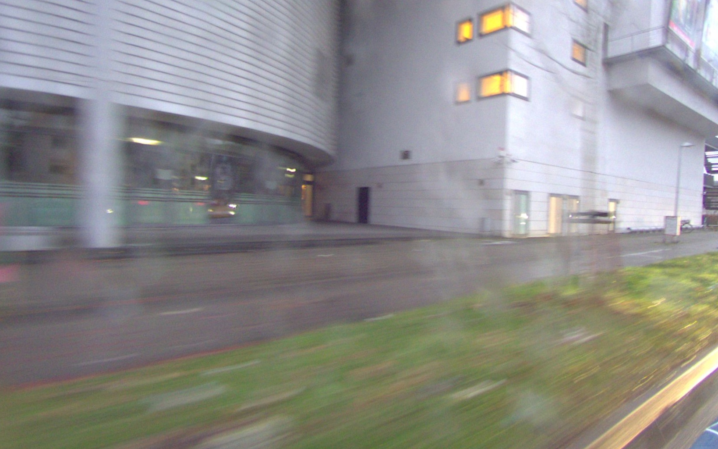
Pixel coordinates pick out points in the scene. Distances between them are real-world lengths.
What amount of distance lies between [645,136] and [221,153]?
1126 inches

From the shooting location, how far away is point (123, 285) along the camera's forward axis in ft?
21.9

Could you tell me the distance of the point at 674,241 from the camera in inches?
780

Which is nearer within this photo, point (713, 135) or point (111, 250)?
point (111, 250)

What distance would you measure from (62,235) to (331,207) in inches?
784

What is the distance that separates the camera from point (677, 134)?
33734 millimetres

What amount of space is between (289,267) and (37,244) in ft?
16.6

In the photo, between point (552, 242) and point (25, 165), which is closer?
point (25, 165)

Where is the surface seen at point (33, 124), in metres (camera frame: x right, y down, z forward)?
(-8.84, -2.61, 12.00)

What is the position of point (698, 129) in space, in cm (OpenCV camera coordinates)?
(2971, -797, 3699)

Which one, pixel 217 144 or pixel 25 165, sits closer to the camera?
pixel 25 165

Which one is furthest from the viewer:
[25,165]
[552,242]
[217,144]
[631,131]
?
[631,131]

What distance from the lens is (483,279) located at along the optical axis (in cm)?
827

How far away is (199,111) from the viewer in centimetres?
1307

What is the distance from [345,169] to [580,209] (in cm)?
1445

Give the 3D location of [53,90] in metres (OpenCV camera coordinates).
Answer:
(-7.42, -3.13, 10.71)

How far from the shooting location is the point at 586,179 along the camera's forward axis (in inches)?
950

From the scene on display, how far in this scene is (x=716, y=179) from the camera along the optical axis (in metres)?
43.5

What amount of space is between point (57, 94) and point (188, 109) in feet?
10.3

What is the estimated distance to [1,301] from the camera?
547cm

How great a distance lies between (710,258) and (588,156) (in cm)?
1365

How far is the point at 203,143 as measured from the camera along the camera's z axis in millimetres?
15454

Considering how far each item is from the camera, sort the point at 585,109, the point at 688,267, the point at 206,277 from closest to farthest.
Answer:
the point at 206,277, the point at 688,267, the point at 585,109
